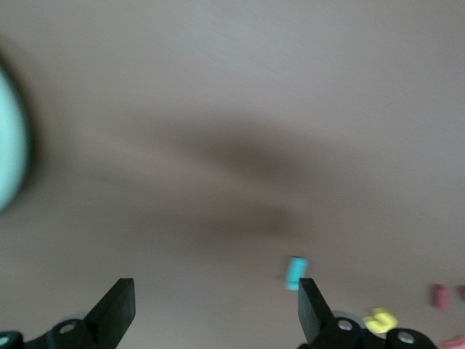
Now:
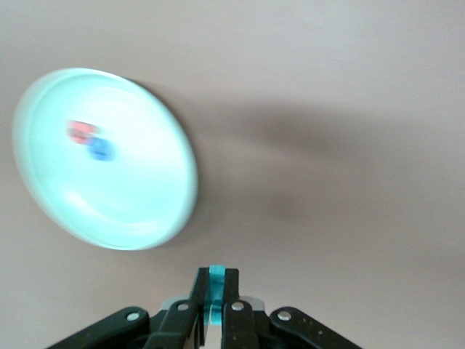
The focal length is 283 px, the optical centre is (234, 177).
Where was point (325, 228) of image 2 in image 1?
[180, 218]
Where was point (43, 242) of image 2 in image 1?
out of view
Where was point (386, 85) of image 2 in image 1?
[239, 73]
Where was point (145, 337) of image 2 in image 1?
on the gripper
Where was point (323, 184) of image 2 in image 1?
[178, 170]
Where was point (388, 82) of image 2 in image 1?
[241, 70]
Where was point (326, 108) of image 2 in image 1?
[181, 89]
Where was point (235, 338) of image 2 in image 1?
on the gripper
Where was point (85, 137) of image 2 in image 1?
out of view
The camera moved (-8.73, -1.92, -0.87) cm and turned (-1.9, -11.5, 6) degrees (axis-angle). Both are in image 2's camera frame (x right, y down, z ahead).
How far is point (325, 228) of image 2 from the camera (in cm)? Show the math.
In image 1: (180, 218)
Lens distortion: small
Corrected for the turn = (180, 218) rotated by (1.9, 11.5, -6) degrees = (241, 210)
Shift in x = 241 − 325 = -84 px
Pixels from centre = 241 − 234 = 7 px
Depth = (focal length × move right − pixels from centre × move ahead) / shift = (283 × (-8.73) − 7 × (-0.87)) / (-84) = (-2470.59 − (-6.09)) / (-84) = -2464.5 / (-84) = 29.3 cm
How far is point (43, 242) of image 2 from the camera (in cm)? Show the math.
In image 1: out of view, so can't triangulate
Depth ≈ 38.9 cm
